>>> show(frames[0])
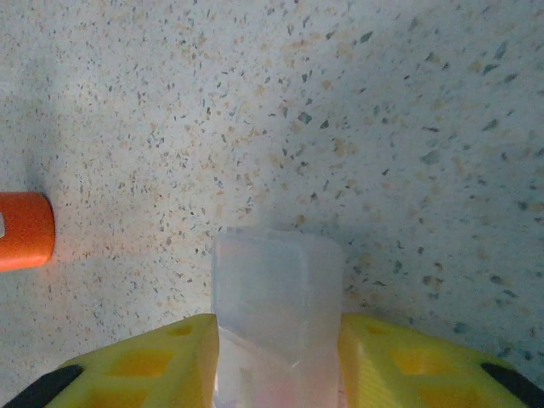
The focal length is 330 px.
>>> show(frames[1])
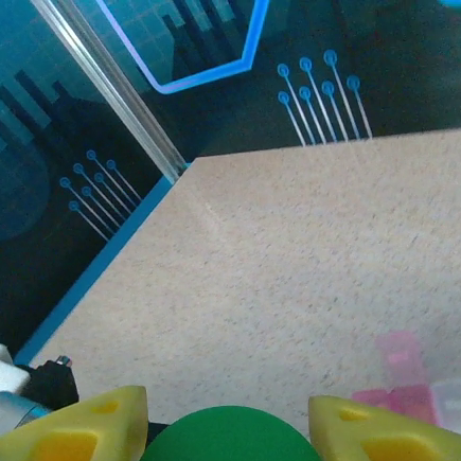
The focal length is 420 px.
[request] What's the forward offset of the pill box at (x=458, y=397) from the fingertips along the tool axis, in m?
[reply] 0.144
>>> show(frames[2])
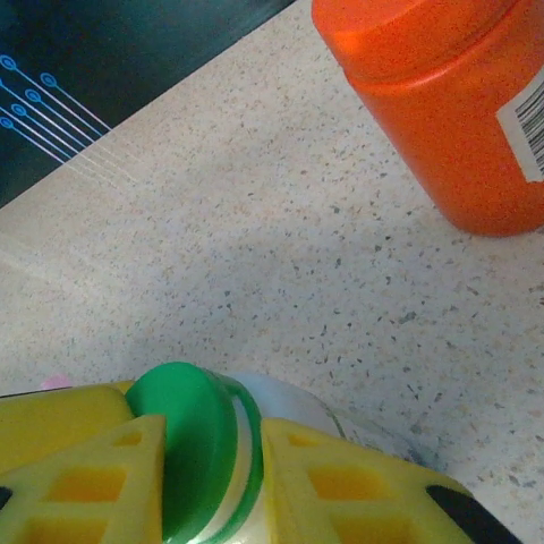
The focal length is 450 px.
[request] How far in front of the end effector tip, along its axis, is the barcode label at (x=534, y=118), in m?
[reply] 0.063
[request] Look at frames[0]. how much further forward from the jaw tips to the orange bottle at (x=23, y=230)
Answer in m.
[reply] 0.108
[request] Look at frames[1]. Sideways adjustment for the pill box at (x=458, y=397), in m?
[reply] right: 0.158
